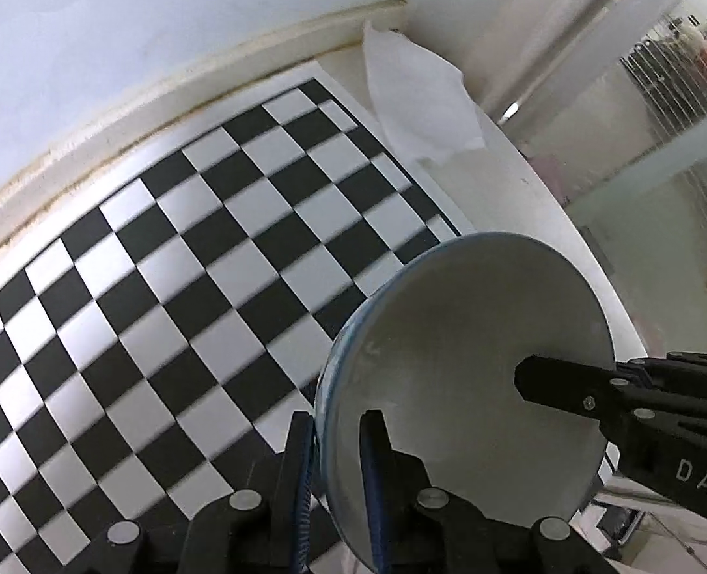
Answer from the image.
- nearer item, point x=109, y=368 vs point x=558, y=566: point x=558, y=566
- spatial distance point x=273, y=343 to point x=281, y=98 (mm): 234
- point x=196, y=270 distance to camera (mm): 289
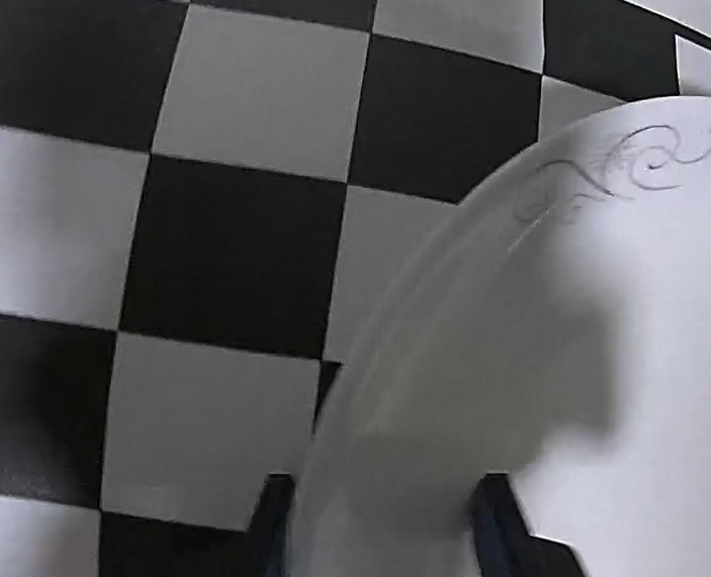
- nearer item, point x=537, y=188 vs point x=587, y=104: point x=537, y=188
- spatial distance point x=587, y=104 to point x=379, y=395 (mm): 95
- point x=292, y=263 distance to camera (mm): 133
